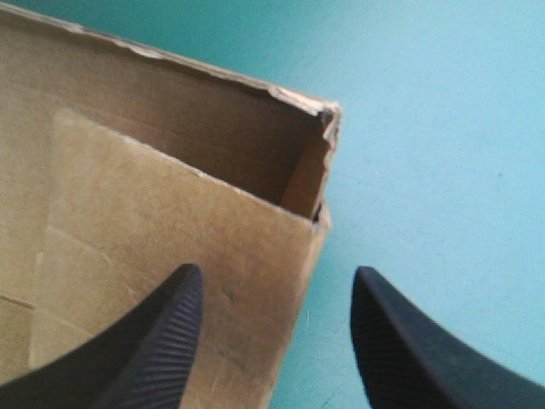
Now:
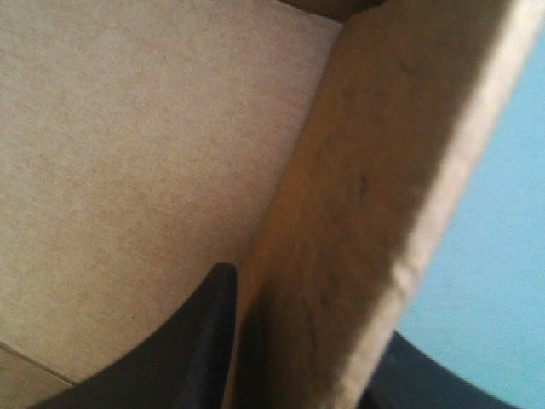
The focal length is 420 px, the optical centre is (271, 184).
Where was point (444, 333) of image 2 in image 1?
hidden
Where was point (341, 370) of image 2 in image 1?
on the gripper
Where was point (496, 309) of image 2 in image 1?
hidden
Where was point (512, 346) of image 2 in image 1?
hidden
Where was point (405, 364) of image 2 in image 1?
on the gripper
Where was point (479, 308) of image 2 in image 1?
hidden
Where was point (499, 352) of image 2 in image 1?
hidden
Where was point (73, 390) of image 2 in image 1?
on the gripper
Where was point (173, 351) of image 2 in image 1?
on the gripper
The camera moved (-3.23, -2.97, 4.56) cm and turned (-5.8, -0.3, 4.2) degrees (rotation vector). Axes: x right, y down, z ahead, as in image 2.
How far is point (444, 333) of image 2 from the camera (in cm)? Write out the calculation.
Match in image 1: hidden, so can't triangulate
Estimated depth ≈ 22.7 cm
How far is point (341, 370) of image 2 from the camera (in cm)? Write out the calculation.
Match in image 1: it moves with the camera, so can't triangulate
Estimated depth ≈ 6.6 cm
